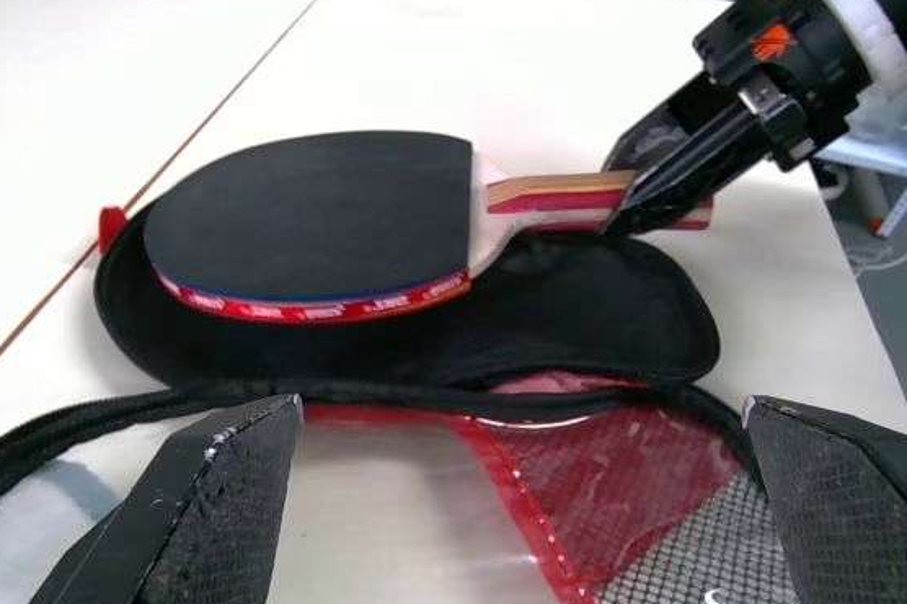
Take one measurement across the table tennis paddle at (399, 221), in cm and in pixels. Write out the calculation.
Real size: about 19.0 cm
Edge pixels: (146, 245), (617, 202)
Apparent size = sqrt((617 - 146)^2 + (245 - 202)^2) = 473 px
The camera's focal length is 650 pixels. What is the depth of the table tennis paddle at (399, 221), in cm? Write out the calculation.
Distance = focal length * real size / apparent size = 650 * 19.0 / 473 = 26.1 cm
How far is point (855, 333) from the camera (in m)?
0.308
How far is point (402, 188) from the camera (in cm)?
27.5
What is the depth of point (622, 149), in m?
0.280
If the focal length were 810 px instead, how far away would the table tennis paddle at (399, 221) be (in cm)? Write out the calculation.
Distance = focal length * real size / apparent size = 810 * 19.0 / 473 = 32.5 cm
